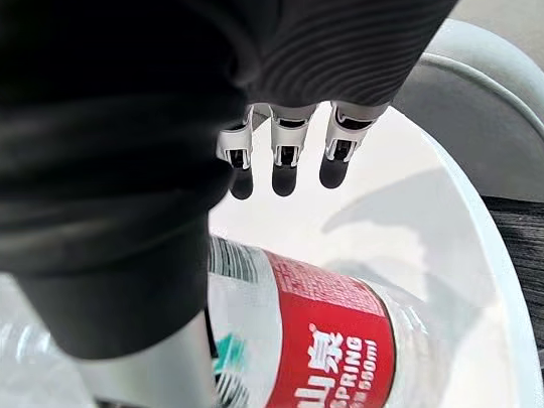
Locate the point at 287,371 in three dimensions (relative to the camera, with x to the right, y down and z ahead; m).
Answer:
(0.006, 0.061, 0.110)

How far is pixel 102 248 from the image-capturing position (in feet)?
0.157

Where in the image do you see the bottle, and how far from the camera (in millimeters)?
[316,355], 116 millimeters

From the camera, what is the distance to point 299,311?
0.114m

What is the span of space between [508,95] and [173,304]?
36.3 centimetres

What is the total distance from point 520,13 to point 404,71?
14.77 inches

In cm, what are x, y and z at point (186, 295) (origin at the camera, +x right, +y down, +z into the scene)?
(-1.7, 1.9, 6.1)

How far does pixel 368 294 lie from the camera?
0.480ft

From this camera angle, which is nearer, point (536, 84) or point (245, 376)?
point (245, 376)

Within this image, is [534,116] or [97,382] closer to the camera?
[97,382]

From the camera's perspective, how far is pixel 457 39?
0.288 metres

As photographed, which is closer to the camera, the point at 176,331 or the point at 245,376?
the point at 176,331

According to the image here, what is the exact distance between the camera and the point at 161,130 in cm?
4.8

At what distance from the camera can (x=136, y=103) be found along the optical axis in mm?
44

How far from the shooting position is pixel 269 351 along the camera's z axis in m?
0.106

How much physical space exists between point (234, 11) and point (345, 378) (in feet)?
0.422

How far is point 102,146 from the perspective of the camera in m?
0.044
